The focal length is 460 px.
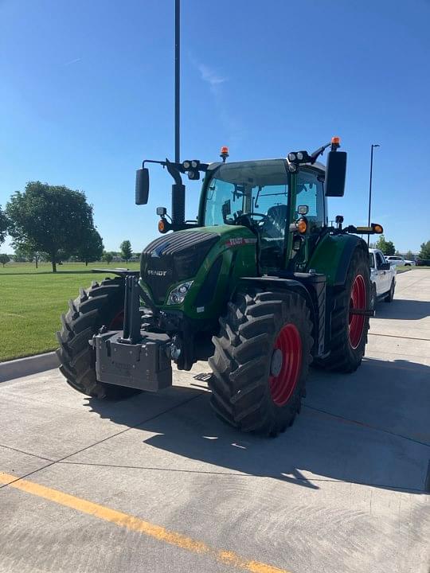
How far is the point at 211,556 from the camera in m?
2.65

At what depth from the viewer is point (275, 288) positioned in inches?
186

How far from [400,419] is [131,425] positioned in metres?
2.87

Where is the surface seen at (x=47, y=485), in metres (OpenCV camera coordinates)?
(-1.25, 1.49, 3.41)

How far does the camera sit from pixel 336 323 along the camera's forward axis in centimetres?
616

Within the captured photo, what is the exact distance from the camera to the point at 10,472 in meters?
3.60

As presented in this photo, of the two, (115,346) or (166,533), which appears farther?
(115,346)

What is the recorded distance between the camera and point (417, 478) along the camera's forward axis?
3.65 metres

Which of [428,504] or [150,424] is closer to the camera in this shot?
[428,504]

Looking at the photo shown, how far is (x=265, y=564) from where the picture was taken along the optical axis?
8.51 ft

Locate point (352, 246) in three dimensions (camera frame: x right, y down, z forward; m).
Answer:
(1.98, -0.58, 6.61)

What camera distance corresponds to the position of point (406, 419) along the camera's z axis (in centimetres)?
500

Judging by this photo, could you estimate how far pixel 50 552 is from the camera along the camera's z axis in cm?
267

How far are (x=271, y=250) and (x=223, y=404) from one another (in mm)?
2249

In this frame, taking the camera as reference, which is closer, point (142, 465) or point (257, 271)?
point (142, 465)

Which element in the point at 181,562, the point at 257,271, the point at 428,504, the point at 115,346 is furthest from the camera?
the point at 257,271

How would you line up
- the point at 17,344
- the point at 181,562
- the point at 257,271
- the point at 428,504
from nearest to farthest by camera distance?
the point at 181,562
the point at 428,504
the point at 257,271
the point at 17,344

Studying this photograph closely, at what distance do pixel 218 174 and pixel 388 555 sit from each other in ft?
15.1

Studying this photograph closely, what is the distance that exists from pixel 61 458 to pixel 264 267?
3.06 meters

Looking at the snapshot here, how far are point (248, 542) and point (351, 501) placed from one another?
916mm

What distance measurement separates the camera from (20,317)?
10.0 meters

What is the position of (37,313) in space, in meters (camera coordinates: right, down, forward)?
(-4.07, 0.63, 10.49)

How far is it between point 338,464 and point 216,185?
369cm
